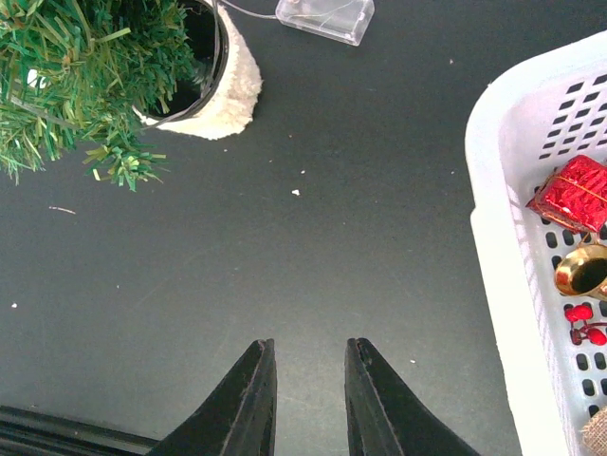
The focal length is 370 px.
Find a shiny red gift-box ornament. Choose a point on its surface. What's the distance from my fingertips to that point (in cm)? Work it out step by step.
Where the fingertips would meet: at (310, 358), depth ≈ 9.6 cm
Shiny red gift-box ornament: at (572, 199), depth ≈ 21.0 cm
Forward = object depth - fingertip depth = 21.0 - 9.6 = 11.4 cm
Right of the fingertips ≈ 15.3 cm
Down from the fingertips ≈ -5.1 cm
Total distance = √(forward² + right² + down²) = √(11.4² + 15.3² + (-5.1)²) = 19.7 cm
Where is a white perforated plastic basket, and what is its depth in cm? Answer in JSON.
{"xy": [541, 116], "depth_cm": 18.7}
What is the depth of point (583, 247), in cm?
22.8
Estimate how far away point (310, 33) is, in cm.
31.5
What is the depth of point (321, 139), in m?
0.31
